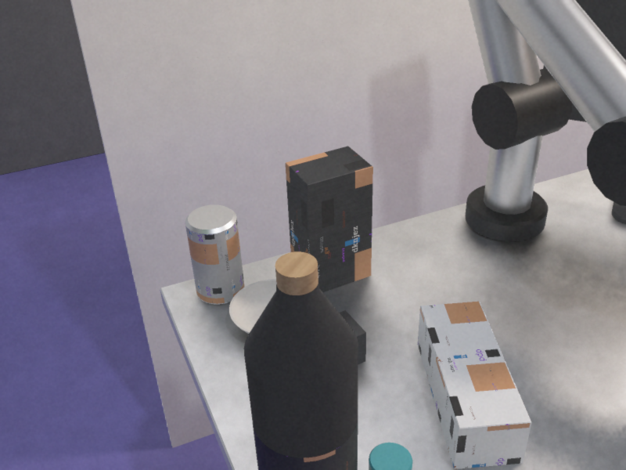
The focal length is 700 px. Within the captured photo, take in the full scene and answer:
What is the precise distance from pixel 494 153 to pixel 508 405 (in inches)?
16.59

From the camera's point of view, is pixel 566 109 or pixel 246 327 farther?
pixel 566 109

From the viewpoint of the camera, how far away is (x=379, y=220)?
1.465m

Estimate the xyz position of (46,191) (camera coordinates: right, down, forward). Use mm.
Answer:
(-960, -156, 2521)

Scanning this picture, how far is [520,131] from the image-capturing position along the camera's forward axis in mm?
931

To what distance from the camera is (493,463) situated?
714 millimetres

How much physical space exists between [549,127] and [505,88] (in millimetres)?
91

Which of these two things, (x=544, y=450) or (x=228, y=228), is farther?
(x=228, y=228)

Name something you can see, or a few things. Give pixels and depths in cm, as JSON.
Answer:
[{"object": "box", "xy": [332, 214], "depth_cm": 89.1}, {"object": "bottle", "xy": [303, 375], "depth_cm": 50.1}, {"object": "can", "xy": [215, 253], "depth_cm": 88.9}]

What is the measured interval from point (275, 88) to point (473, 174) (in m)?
0.521

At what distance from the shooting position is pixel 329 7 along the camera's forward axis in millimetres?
1172

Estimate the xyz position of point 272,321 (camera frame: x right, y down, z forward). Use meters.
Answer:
(-0.029, 0.062, 0.505)

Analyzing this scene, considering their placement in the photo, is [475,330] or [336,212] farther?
[336,212]

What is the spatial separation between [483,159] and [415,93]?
0.258 metres

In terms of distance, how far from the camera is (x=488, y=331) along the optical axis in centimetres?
78.9

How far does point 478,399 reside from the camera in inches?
27.90

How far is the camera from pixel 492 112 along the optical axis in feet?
3.136

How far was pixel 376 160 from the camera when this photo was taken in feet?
4.525
